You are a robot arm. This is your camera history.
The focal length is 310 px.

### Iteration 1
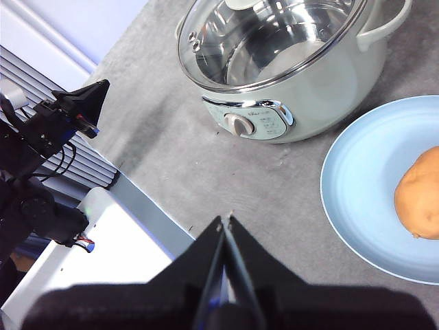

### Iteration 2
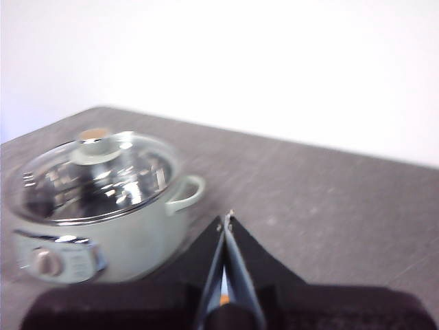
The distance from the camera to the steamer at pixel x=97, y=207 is 526mm.
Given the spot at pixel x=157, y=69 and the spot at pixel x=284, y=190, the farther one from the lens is the spot at pixel x=157, y=69.
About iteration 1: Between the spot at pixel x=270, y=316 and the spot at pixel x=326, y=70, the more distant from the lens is the spot at pixel x=326, y=70.
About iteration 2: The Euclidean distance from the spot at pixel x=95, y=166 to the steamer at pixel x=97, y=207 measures 133mm.
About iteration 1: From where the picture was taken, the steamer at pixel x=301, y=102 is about 335mm away.
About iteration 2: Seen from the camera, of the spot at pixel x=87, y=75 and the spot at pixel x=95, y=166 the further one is the spot at pixel x=87, y=75.
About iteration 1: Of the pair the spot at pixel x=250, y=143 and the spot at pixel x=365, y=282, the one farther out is the spot at pixel x=250, y=143.
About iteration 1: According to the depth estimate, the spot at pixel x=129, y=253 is 483mm from the camera.
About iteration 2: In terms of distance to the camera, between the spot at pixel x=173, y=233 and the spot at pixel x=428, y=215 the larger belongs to the spot at pixel x=428, y=215.
